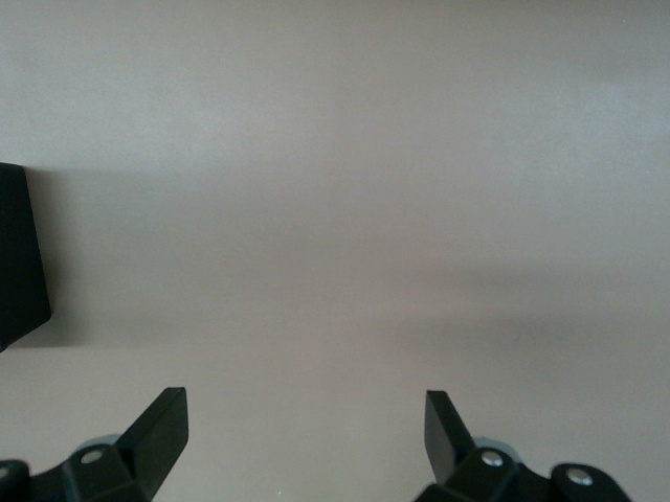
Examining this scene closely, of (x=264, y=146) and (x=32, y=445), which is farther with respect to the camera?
(x=32, y=445)

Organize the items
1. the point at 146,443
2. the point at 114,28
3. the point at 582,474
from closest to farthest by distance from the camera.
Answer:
1. the point at 582,474
2. the point at 146,443
3. the point at 114,28

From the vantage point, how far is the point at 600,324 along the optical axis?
569mm

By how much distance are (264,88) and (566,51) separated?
1.271 feet

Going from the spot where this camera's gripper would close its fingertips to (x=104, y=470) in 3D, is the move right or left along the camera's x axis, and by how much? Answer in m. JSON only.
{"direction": "left", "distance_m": 0.050}

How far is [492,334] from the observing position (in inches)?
22.58

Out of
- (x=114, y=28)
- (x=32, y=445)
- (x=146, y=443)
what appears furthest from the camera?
(x=32, y=445)

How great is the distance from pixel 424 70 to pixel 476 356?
1.302 ft

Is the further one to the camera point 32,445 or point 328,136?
point 32,445

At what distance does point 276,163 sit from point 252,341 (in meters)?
0.25

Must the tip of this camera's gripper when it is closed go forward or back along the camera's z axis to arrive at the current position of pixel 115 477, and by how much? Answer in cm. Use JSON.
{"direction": "back", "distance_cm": 6.1}

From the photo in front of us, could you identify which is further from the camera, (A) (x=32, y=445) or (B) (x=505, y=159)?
(A) (x=32, y=445)

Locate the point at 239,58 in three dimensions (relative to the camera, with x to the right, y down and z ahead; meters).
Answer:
(-0.126, -0.249, 0.515)

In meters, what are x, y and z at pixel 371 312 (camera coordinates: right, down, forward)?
(0.047, 0.084, 0.570)

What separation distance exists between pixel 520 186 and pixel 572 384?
0.986ft

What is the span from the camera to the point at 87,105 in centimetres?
52.7

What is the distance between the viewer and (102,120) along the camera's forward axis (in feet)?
1.74

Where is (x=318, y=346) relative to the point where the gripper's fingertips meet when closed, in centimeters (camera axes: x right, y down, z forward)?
(-1.6, 7.5, 41.7)

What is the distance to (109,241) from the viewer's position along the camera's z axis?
55.8 cm

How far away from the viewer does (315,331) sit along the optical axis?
0.58m

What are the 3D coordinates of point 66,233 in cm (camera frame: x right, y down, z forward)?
(-37.6, -2.6, 55.7)

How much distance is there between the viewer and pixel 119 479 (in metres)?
0.10

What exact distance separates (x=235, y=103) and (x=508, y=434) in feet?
2.01

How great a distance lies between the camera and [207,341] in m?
0.58

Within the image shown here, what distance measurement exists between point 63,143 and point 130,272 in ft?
0.63

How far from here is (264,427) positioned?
0.60 metres

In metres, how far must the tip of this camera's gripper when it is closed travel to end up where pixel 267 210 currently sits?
0.41
